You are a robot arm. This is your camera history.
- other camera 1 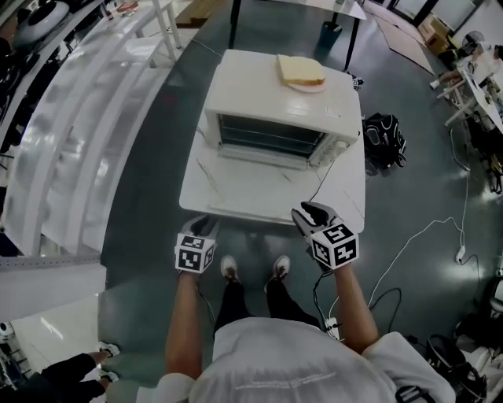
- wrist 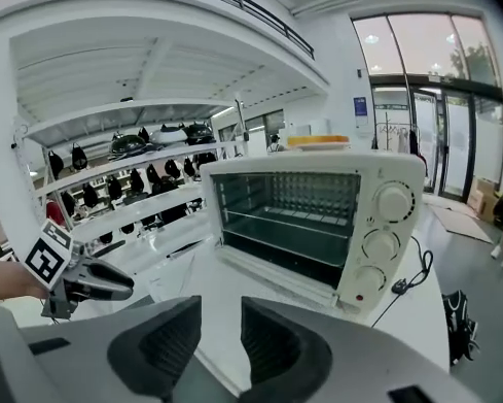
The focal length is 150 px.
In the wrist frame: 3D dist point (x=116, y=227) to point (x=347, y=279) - 1.279 meters
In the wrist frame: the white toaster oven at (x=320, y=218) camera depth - 0.441 meters
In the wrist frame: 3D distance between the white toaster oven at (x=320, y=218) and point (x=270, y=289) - 0.248 meters
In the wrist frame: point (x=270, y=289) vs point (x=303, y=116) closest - Point (x=270, y=289)
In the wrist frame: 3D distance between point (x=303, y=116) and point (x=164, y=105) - 3.999 meters
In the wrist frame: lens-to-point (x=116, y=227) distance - 0.844 meters
